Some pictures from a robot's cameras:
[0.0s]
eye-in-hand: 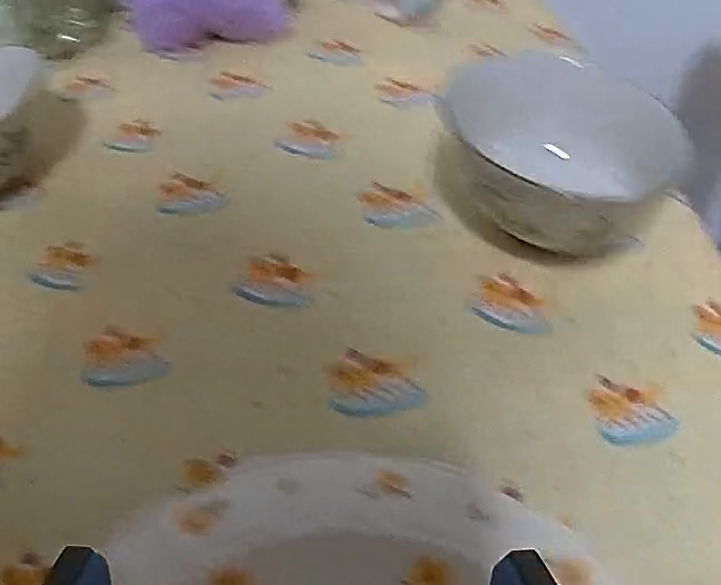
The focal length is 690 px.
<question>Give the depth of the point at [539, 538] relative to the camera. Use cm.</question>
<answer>20.6</answer>
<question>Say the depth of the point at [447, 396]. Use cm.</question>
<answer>29.2</answer>
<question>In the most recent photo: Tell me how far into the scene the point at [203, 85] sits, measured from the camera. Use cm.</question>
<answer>46.5</answer>
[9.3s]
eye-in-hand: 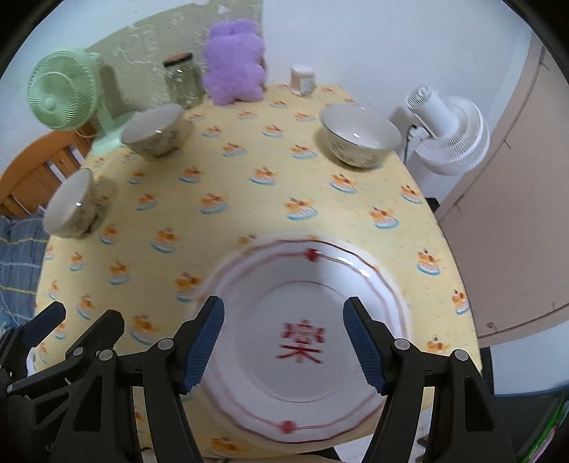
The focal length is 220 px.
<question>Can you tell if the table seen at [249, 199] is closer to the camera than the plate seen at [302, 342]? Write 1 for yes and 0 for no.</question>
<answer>0</answer>
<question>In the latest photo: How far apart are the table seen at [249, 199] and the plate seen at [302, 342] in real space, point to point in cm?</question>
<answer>19.0</answer>
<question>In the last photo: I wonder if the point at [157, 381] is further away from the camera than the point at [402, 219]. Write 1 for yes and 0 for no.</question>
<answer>0</answer>
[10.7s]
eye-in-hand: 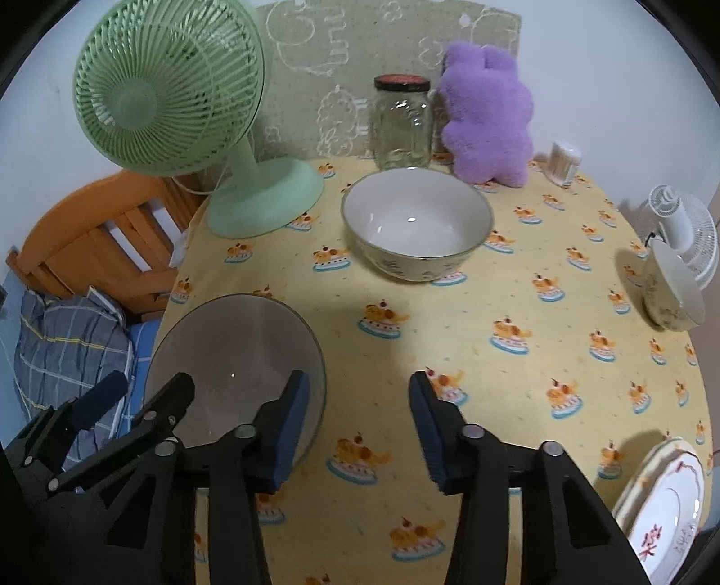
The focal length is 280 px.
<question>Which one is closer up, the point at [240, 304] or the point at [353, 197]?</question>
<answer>point at [240, 304]</answer>
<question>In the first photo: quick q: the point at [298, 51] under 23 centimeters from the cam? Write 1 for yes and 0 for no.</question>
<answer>0</answer>
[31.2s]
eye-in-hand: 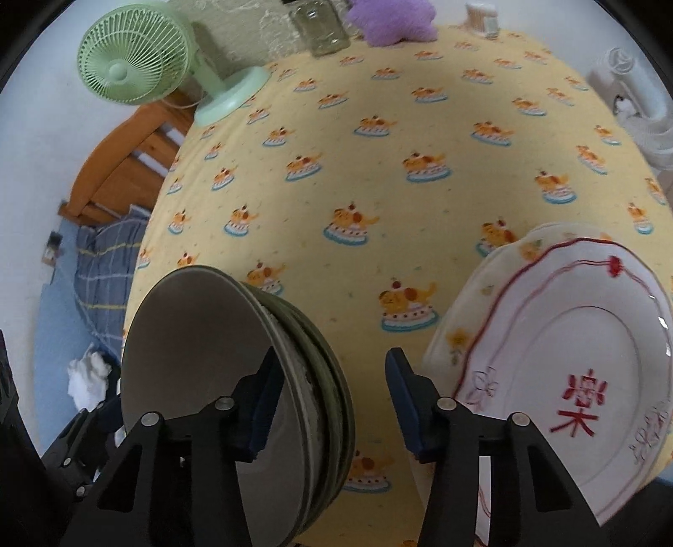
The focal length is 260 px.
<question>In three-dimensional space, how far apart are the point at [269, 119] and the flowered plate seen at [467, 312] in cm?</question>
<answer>32.9</answer>
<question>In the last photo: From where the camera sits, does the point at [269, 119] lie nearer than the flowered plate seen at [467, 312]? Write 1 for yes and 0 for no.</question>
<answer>0</answer>
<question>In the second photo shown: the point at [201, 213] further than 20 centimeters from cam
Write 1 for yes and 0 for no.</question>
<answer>1</answer>
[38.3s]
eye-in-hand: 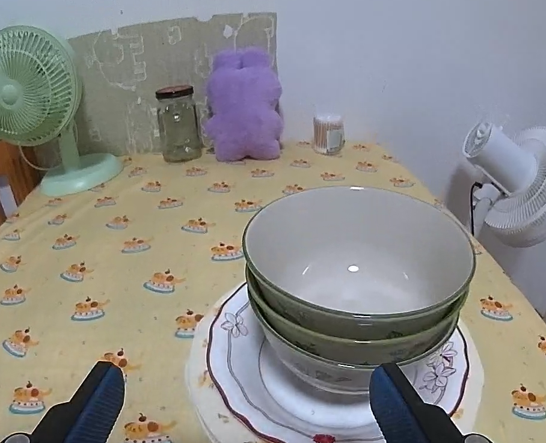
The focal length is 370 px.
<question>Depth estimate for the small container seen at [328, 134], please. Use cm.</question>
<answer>68.9</answer>
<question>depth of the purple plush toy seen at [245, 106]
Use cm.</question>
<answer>64.1</answer>
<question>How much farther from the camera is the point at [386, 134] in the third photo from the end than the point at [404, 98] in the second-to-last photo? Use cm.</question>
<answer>8.8</answer>
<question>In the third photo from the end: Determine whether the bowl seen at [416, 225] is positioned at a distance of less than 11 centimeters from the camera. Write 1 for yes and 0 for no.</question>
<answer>0</answer>
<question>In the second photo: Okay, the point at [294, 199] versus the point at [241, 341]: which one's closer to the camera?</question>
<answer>point at [241, 341]</answer>
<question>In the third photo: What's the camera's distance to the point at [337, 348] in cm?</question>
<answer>22.6</answer>
